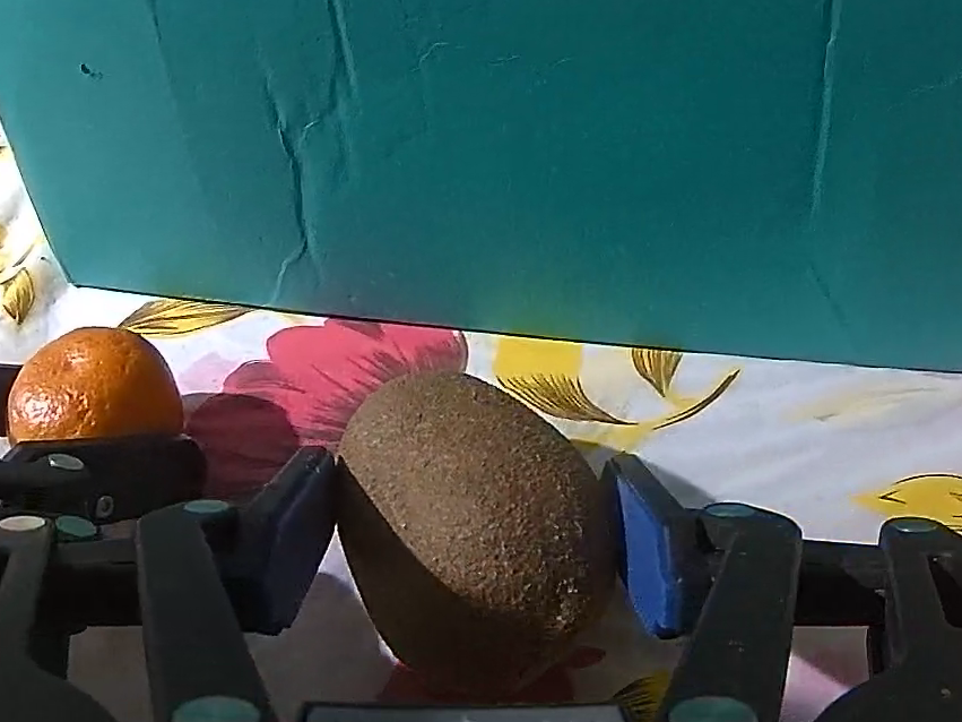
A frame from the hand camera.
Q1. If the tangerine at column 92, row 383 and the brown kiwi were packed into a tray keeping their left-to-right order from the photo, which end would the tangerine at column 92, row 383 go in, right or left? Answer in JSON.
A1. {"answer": "left"}

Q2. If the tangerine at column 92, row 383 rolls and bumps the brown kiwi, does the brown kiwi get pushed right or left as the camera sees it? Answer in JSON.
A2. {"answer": "right"}

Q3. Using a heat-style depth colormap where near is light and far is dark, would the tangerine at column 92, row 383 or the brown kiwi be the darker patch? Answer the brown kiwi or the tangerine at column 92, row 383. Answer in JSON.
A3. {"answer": "the tangerine"}

